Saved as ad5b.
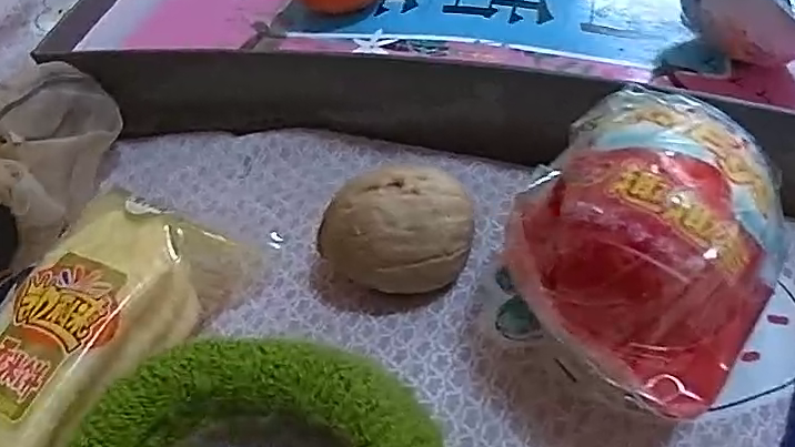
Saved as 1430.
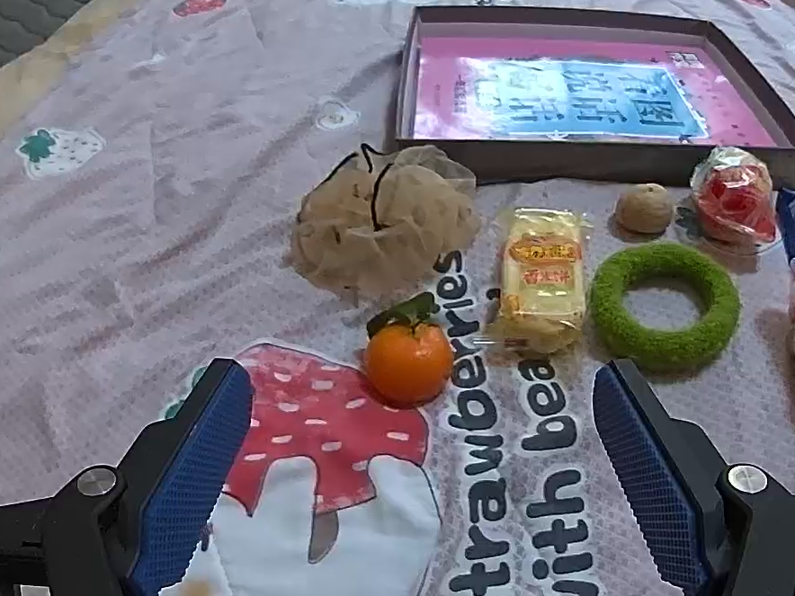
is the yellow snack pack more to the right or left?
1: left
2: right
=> 2
